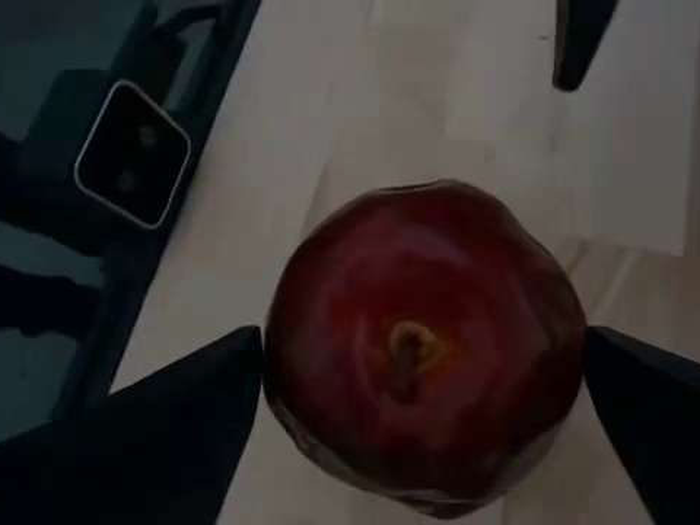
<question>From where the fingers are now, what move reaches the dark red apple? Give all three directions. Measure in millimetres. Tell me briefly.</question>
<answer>2 mm to the left, 14 mm up and 17 mm back.</answer>
